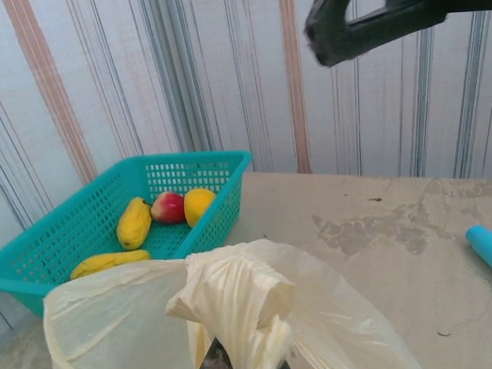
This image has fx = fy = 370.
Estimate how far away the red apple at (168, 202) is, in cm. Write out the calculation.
Real span ≈ 5.6 cm
Endpoints: (168, 191), (168, 223)
Apparent span = 223 − 191 = 32 px
Depth = focal length × real span / apparent span = 370 × 5.6 / 32 = 64.8 cm
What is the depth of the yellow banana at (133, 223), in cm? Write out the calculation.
Real span ≈ 5.2 cm
Endpoints: (120, 217), (148, 231)
Apparent span = √((148 − 120)² + (231 − 217)²) = 31 px
Depth = focal length × real span / apparent span = 370 × 5.2 / 31 = 62.1 cm
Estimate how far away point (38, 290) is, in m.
0.38
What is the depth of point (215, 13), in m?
0.71
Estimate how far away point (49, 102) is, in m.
0.56
